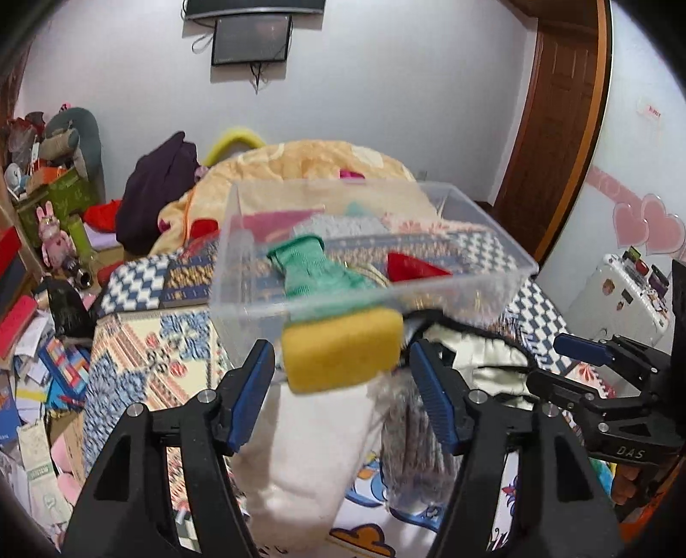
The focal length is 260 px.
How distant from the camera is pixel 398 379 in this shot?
0.136m

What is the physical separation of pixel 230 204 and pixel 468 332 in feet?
0.738

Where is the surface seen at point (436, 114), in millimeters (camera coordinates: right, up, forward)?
(638, 1124, 1489)

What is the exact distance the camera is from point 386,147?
5.192 feet

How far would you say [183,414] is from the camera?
6.2cm

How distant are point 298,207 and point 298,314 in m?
0.160

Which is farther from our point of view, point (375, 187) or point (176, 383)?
point (375, 187)

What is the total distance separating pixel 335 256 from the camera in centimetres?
28.2

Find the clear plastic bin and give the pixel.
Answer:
(257, 275)

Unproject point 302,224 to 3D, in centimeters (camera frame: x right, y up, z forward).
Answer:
(-4.5, 5.8, 28.2)

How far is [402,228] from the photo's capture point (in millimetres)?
326

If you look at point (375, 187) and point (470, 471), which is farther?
point (375, 187)

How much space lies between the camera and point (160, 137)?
1064 millimetres

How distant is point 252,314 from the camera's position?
0.423ft

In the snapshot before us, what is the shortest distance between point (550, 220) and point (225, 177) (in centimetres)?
212.7

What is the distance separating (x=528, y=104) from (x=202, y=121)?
2.418m

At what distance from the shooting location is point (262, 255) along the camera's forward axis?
0.272m

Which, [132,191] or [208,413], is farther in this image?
[132,191]
